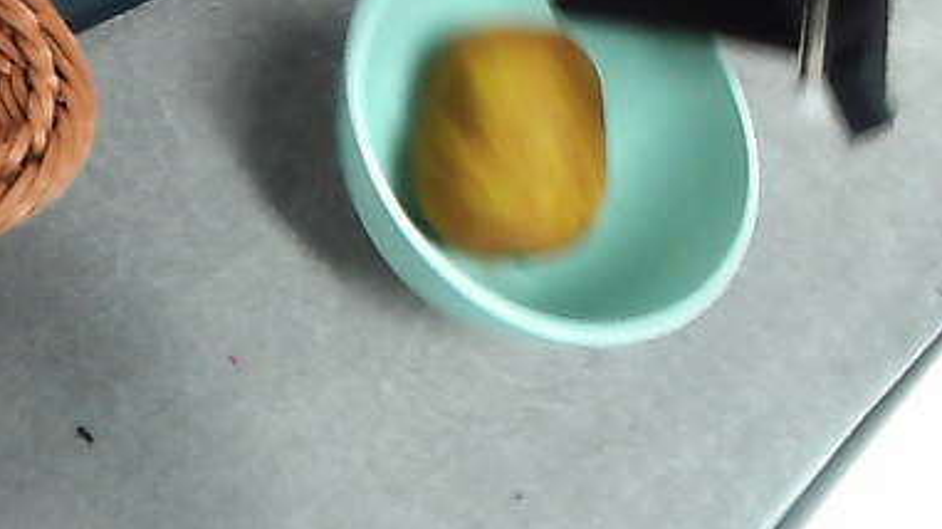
the small orange-brown fruit width (real) - 6 cm
distance from camera to the small orange-brown fruit - 32 cm
